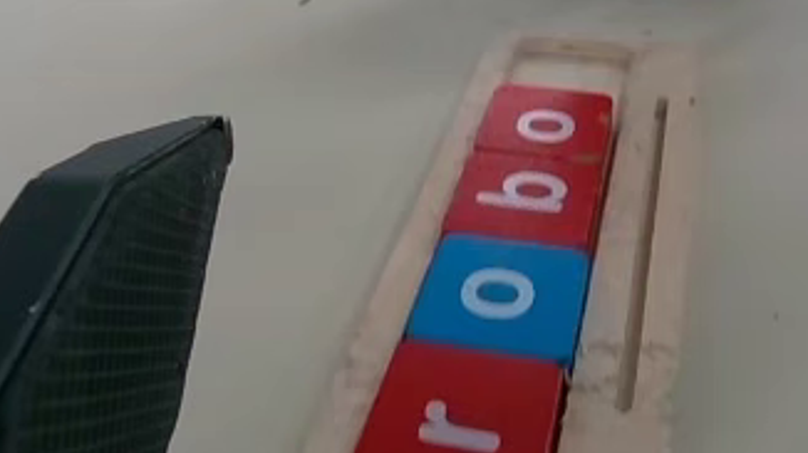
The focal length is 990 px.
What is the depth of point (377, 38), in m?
0.309
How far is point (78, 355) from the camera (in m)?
0.066
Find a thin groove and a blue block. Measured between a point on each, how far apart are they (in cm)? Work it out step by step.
Thin groove: at (660, 110), depth ≈ 26.6 cm
Blue block: at (496, 295), depth ≈ 19.7 cm
Difference in the image plane ≈ 5.7 cm
Depth difference = 26.6 − 19.7 = 6.9 cm
Distance = √(difference in the image plane² + depth difference²) = √(5.7² + 6.9²) = 8.9 cm
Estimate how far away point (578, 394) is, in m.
0.181
